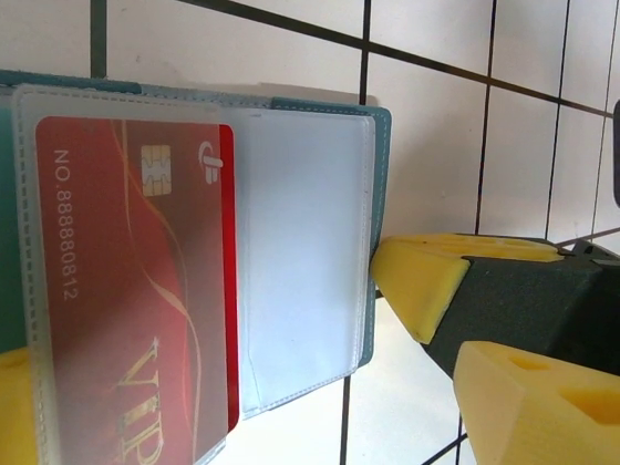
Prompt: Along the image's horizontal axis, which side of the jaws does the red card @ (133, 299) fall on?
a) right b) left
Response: b)

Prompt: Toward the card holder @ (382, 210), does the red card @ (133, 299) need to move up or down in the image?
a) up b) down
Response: a)

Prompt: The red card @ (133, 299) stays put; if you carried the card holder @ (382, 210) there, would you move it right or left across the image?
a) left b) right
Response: a)

